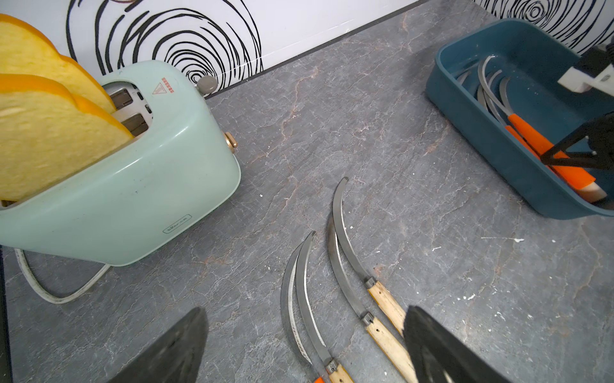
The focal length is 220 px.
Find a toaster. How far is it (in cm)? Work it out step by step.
Location: (124, 205)
Edge pixels: (72, 257), (199, 94)
Size in pixels = √((199 − 72)² + (257 − 94)²) = 207 px
Real size ≈ 22.2 cm
Distance from the camera = focal length × real size ÷ size in pixels = 220 × 22.2 ÷ 207 = 23.6 cm
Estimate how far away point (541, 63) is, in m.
0.428
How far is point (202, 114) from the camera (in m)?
0.232
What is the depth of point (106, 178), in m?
0.196
